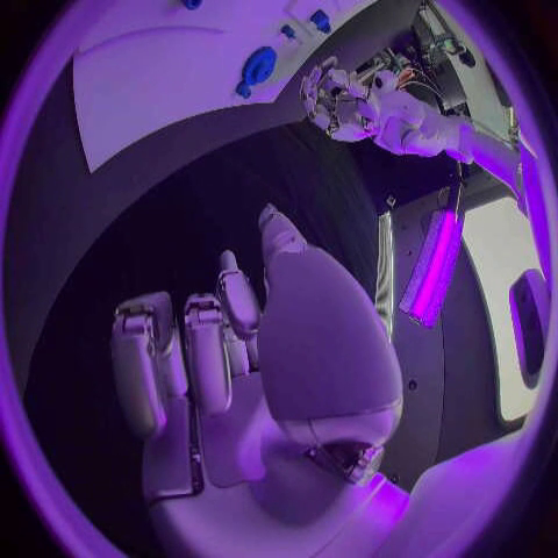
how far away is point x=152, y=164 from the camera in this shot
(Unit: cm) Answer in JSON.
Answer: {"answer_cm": 17.5}
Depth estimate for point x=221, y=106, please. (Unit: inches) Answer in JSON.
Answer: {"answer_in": 7.6}
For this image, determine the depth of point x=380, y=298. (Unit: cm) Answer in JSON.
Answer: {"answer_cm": 189.5}
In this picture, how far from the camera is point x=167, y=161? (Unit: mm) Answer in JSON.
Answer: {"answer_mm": 203}
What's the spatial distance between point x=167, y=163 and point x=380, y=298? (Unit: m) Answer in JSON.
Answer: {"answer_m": 2.396}
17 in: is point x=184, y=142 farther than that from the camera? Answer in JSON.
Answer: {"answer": false}
